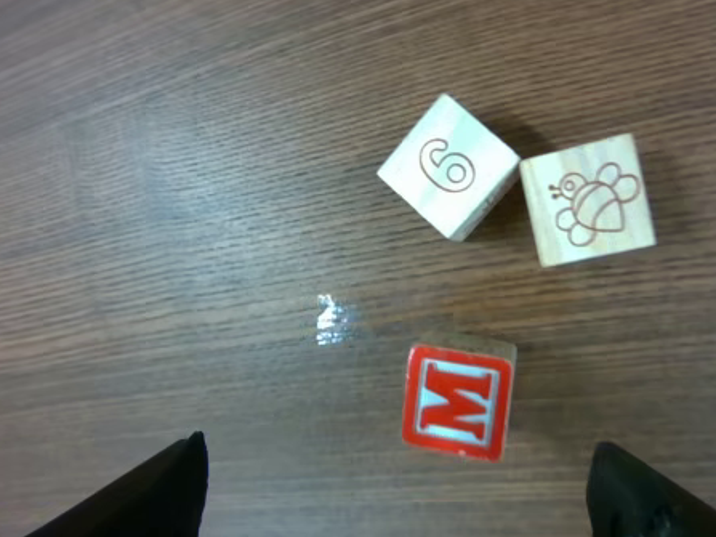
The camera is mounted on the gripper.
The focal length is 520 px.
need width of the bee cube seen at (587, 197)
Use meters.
0.030m.
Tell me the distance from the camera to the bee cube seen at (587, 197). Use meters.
0.138m.
